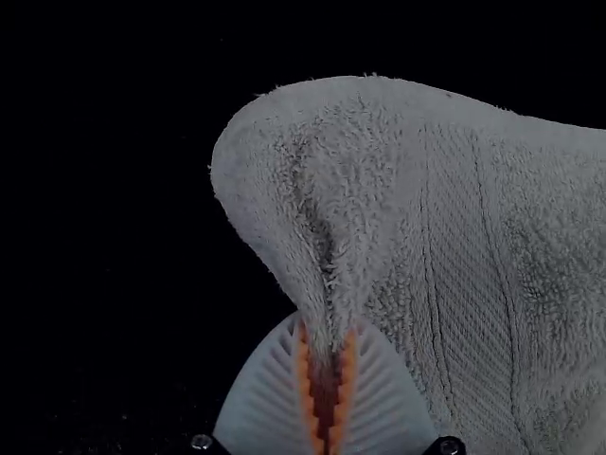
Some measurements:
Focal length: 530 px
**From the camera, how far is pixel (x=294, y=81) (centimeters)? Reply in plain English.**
From the viewpoint of this photo, pixel (x=294, y=81) is 18 cm away.

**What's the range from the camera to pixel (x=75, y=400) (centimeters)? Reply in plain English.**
The estimated depth of pixel (x=75, y=400) from the camera is 14 cm.

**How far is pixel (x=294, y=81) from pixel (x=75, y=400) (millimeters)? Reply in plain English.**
The 3D distance between pixel (x=294, y=81) and pixel (x=75, y=400) comes to 136 mm.

